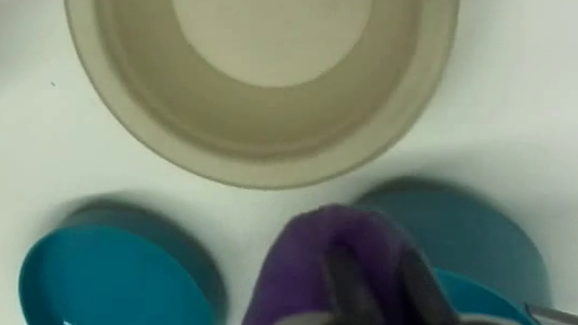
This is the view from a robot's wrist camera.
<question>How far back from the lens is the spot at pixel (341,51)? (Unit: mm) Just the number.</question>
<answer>342</answer>
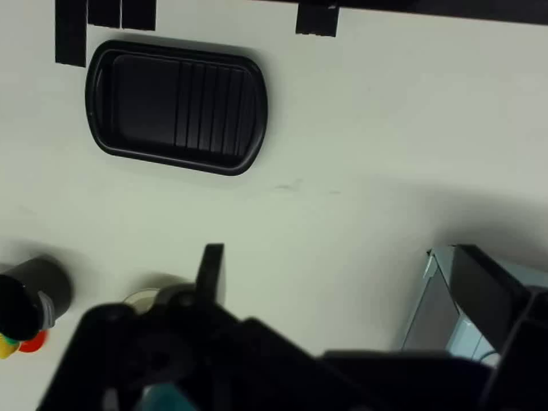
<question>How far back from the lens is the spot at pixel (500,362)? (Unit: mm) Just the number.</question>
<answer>88</answer>
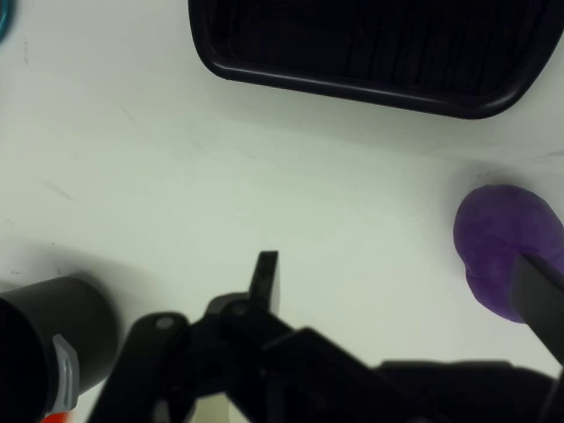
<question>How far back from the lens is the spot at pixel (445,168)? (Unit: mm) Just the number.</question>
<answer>304</answer>
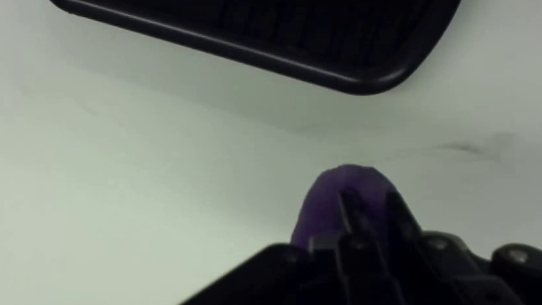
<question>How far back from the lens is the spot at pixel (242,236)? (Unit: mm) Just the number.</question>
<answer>299</answer>
